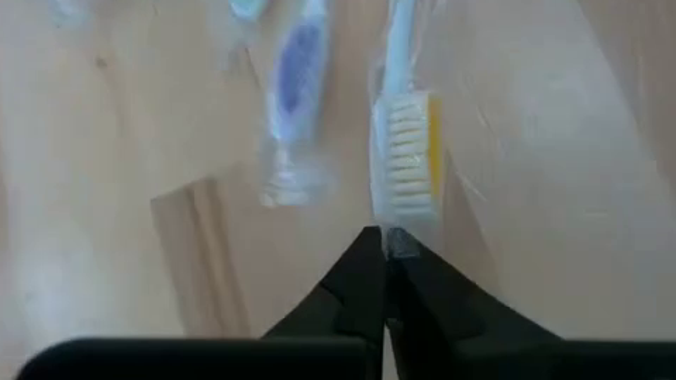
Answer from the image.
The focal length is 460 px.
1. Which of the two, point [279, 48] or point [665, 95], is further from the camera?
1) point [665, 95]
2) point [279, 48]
2
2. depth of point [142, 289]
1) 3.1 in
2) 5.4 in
2
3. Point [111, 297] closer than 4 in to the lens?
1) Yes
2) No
2
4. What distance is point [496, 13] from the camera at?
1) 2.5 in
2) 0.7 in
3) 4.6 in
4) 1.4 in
3
